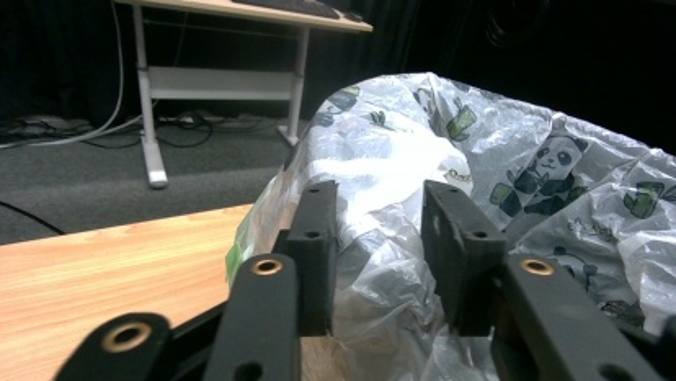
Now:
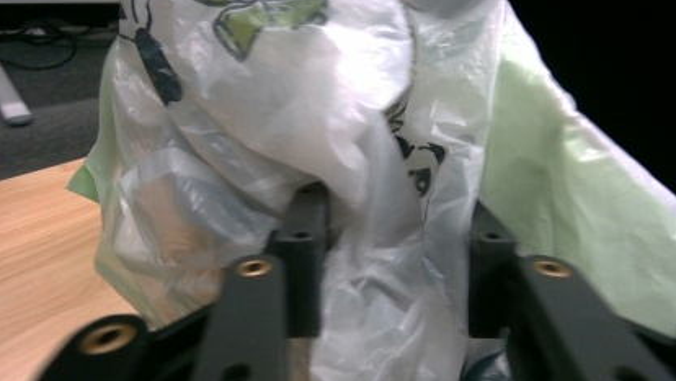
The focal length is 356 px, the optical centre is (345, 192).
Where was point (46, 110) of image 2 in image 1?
[179, 178]
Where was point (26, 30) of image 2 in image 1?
[181, 118]
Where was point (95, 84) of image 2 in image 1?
[219, 161]
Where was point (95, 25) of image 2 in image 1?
[229, 116]
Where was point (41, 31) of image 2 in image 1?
[191, 119]
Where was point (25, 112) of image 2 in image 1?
[164, 178]
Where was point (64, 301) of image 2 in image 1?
hidden
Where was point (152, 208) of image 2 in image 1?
hidden
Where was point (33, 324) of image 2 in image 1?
hidden
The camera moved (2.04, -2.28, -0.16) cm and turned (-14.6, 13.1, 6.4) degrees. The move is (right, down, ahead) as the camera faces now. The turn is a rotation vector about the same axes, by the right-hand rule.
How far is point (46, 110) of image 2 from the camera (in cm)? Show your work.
Match in image 1: (179, 178)
Lens distortion: small
Corrected for the turn = (179, 178) rotated by (14.6, -13.1, -6.4) degrees = (49, 102)
Disparity in y = 102 - 110 = -8 px, too small to triangulate
Depth by eye ≈ 131.2 cm
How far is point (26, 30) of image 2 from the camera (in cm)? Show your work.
Match in image 1: (181, 118)
Lens distortion: small
Corrected for the turn = (181, 118) rotated by (14.6, -13.1, -6.4) degrees = (30, 24)
Disparity in y = 24 - 30 = -6 px, too small to triangulate
Depth by eye ≈ 154.2 cm
